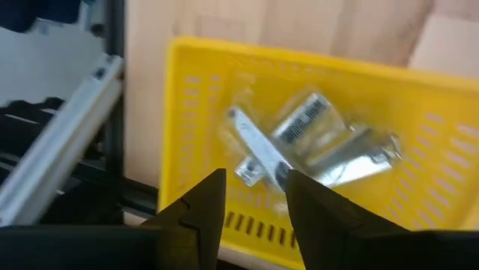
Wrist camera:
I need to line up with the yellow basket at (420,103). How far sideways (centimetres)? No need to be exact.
Estimate: 9 centimetres to the right.
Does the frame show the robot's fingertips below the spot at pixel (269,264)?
No.
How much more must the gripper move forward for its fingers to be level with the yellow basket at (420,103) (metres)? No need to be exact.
0.04 metres ahead.
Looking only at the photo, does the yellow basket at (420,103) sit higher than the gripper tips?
Yes.
